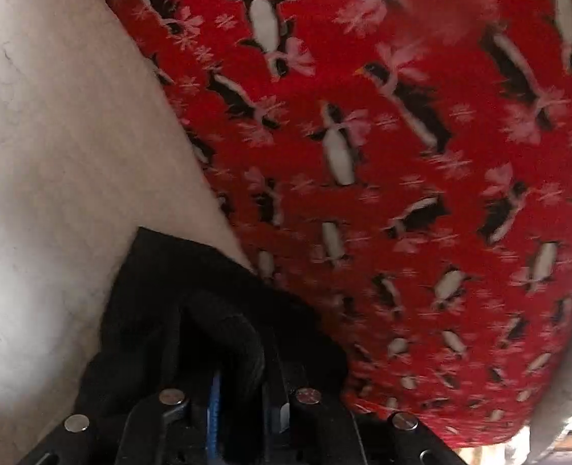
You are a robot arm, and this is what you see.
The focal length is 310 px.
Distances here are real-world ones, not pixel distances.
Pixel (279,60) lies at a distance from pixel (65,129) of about 9.7 centimeters.
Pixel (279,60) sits 11.9 centimeters from the camera.
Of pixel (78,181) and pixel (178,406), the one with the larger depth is pixel (78,181).
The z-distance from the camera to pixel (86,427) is 5.4 centimeters.
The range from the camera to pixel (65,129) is 10.7 centimeters.
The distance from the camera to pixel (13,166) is 9.0 centimeters.
